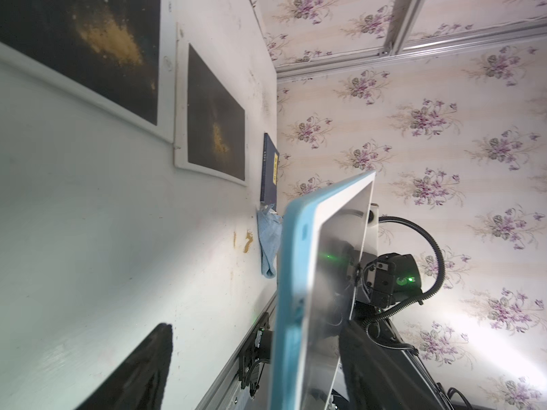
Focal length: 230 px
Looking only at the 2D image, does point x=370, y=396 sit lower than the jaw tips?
yes
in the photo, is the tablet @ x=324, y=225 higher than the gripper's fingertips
yes
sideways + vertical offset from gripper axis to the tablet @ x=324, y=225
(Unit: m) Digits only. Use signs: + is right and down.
(0.027, -0.039)
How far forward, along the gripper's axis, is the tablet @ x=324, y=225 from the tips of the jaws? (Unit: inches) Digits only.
0.6
